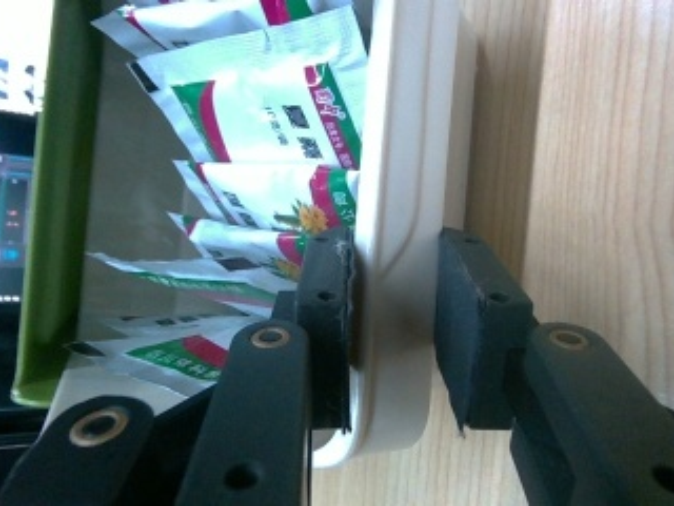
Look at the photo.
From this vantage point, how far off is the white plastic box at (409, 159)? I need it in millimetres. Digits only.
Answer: 97
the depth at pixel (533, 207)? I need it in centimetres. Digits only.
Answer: 13
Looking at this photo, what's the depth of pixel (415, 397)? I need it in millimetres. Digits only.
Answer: 103
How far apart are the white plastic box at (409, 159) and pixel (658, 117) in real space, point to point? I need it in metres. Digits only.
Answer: 0.06
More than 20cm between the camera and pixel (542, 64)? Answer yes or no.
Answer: no
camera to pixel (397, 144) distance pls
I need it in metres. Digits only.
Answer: 0.10
